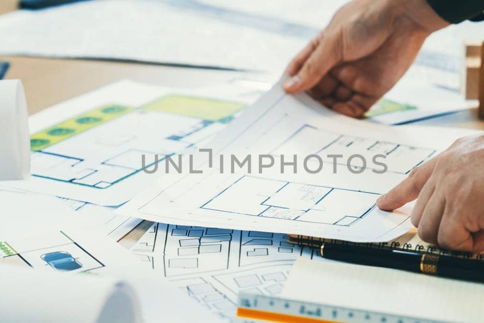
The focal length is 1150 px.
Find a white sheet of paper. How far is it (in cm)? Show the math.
Location: (295, 184)
Edges: (118, 210), (471, 133)
Span in pixels = √((471 - 118)² + (210 - 133)²) = 361 px
Actual span ≈ 28.1 cm
Depth = focal length × actual span / span in pixels = 1150 × 28.1 / 361 = 89.5 cm
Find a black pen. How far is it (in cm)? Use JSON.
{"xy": [421, 263], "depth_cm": 75.9}
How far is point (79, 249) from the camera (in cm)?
80.6
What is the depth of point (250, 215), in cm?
83.6
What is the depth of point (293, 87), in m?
1.055
